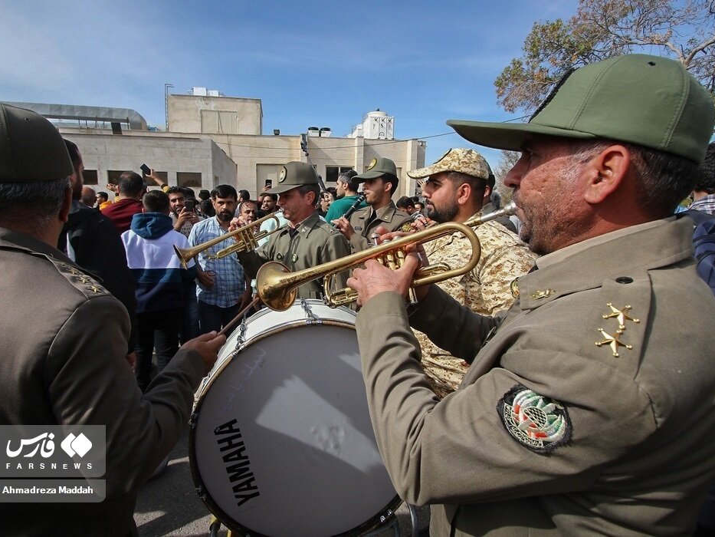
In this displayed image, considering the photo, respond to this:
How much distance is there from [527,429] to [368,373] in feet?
1.59

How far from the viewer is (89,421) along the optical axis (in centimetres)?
124

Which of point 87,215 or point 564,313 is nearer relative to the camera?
point 564,313

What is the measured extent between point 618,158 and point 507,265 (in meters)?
1.39

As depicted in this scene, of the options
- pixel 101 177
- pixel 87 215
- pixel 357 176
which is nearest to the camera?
pixel 87 215

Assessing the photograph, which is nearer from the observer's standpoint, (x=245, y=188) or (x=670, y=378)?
(x=670, y=378)

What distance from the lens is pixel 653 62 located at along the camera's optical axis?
3.77 feet

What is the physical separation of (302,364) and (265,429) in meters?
0.40

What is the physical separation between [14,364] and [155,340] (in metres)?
3.56

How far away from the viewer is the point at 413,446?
1101 mm

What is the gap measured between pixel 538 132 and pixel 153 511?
367 cm

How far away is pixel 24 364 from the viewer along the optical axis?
1154mm

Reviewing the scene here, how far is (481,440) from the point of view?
996 millimetres

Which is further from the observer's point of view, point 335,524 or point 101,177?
point 101,177

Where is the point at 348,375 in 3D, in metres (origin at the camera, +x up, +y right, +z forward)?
(-0.58, -0.05, 2.26)

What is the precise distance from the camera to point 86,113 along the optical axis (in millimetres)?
44491

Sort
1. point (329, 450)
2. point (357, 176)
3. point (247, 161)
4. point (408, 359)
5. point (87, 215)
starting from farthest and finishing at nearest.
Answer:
point (247, 161), point (357, 176), point (87, 215), point (329, 450), point (408, 359)

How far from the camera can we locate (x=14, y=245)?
130 cm

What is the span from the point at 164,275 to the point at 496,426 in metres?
4.07

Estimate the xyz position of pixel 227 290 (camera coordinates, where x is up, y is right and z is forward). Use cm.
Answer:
(-27, -159, 508)

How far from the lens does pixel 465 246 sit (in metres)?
2.73

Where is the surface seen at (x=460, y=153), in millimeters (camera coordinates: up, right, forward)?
(840, 755, 3078)

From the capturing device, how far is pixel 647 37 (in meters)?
13.9
